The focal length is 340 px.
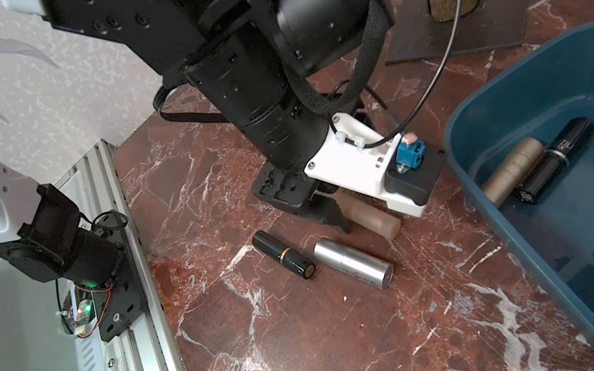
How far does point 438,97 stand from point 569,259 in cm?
20.1

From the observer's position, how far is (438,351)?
0.826ft

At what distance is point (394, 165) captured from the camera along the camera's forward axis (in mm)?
221

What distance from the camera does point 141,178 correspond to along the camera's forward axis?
568mm

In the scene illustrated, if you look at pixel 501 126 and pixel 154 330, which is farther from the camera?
pixel 154 330

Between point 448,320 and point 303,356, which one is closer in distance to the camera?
point 448,320

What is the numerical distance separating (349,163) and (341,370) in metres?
0.167

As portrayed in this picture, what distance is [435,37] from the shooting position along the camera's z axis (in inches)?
16.49

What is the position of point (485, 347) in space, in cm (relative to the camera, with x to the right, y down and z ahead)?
(14.3, 11.5, 23.9)

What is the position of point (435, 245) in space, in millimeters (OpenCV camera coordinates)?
(125, 52, 296)

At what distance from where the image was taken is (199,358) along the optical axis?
1.133ft

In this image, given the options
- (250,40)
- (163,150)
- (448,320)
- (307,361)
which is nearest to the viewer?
(250,40)

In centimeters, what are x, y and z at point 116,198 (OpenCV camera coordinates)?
(-30.0, 2.4, 57.1)

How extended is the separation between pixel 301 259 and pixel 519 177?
0.201 metres

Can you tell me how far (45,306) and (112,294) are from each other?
6.55 inches

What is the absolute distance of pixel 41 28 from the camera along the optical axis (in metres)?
0.580

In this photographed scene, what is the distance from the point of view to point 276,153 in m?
0.259

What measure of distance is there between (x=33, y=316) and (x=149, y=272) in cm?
23.0

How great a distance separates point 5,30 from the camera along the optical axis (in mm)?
561

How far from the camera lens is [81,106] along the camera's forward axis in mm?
662

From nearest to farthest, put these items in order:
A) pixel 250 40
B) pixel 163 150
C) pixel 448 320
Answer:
pixel 250 40
pixel 448 320
pixel 163 150

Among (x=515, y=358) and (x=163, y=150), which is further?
(x=163, y=150)

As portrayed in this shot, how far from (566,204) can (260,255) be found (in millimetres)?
287
